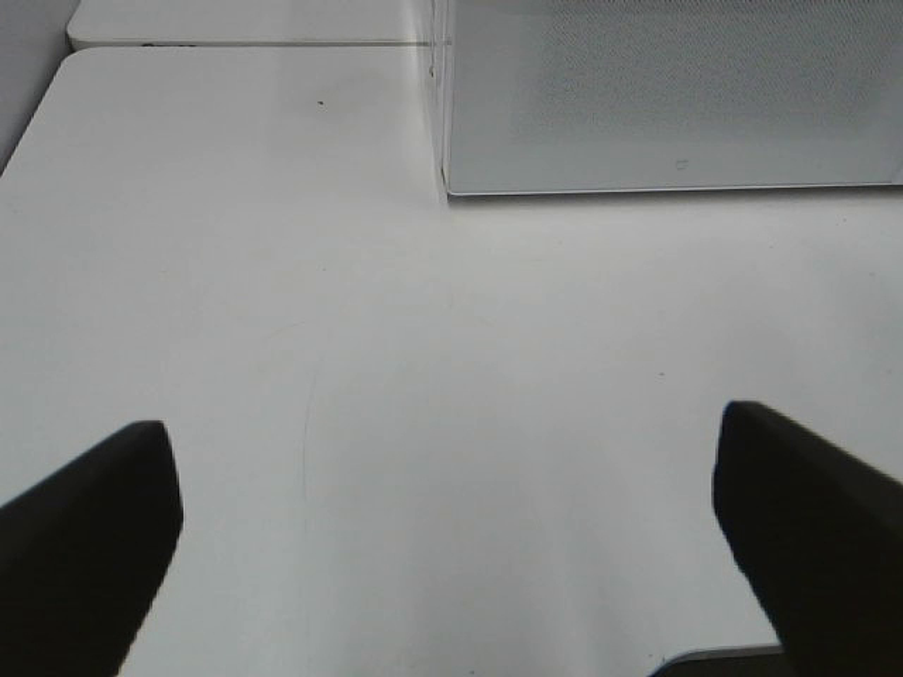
> how far forward must the claw go to be level with the microwave at pixel (559, 95)
Measure in mm.
391mm
> Vertical misalignment, gripper frame, to the microwave at pixel (559, 95): how much and which way, in mm?
Up by 39mm
> Could you work out how far sideways the hand has to go to line up with the microwave at pixel (559, 95), in mm?
Right by 81mm
